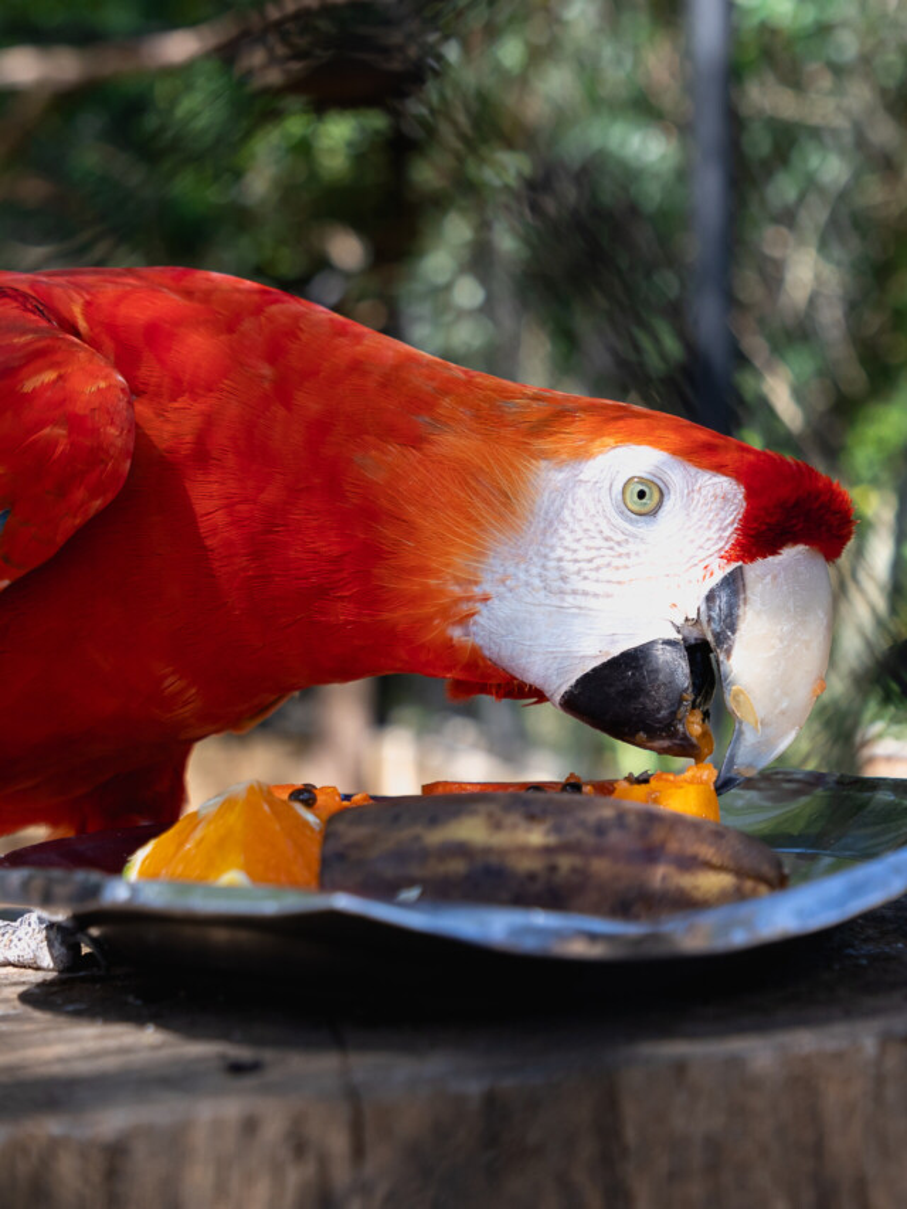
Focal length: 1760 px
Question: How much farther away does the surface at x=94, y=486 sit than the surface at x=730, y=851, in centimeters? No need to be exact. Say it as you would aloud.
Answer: twelve centimetres

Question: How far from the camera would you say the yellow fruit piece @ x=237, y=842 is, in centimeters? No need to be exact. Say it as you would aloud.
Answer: fifty-five centimetres

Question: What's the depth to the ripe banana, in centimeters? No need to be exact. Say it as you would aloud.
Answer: fifty-two centimetres

